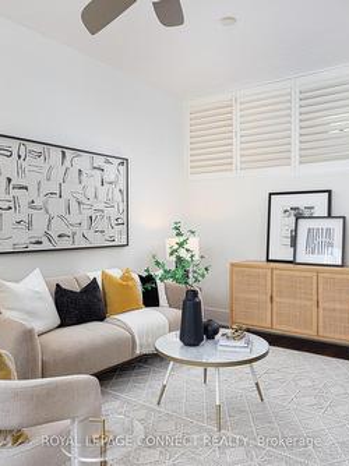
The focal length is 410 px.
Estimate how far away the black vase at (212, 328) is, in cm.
292.2
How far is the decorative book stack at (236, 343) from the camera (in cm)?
272.7
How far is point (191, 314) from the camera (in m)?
2.787
